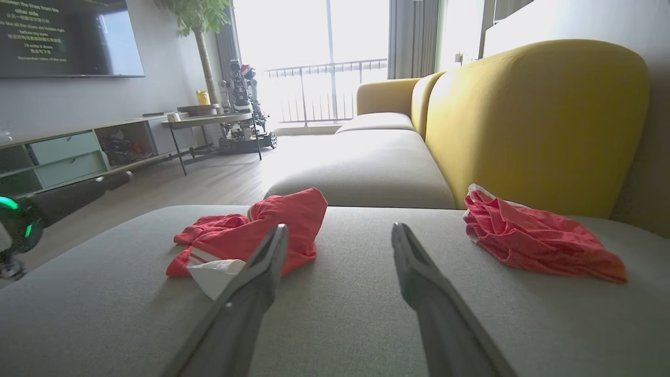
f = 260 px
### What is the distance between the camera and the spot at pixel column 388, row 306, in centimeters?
~28.3 centimeters

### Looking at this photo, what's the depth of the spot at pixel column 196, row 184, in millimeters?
~2082 millimeters

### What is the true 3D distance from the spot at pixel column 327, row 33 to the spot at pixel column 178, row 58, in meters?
~2.007 meters

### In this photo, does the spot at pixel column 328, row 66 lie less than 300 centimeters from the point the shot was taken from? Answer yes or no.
No

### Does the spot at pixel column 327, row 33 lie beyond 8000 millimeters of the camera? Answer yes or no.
No

